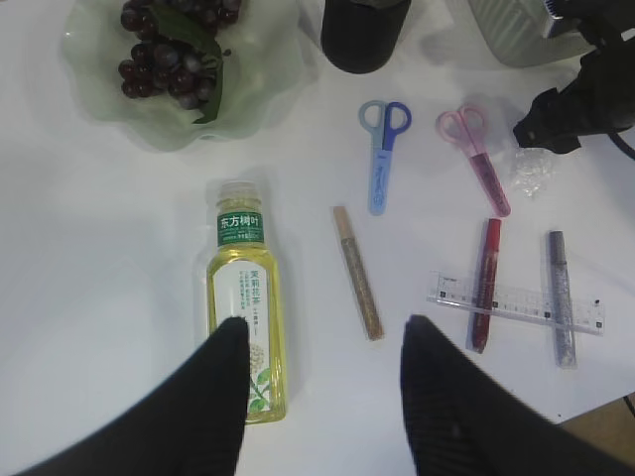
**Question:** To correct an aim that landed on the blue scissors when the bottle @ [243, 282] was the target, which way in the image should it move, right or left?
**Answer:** left

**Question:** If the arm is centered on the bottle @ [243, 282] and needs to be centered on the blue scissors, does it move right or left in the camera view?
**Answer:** right

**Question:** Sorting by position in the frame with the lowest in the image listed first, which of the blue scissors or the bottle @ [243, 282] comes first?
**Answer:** the bottle

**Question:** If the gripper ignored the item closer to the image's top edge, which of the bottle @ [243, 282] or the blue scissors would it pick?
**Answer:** the bottle

